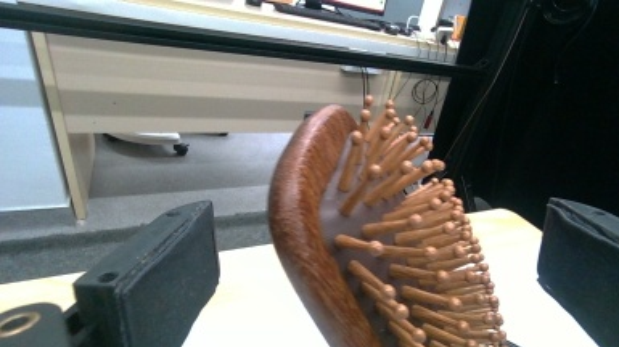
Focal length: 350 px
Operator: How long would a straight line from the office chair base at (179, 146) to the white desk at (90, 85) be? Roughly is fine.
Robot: 67 cm
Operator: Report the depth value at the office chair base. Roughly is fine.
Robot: 169 cm
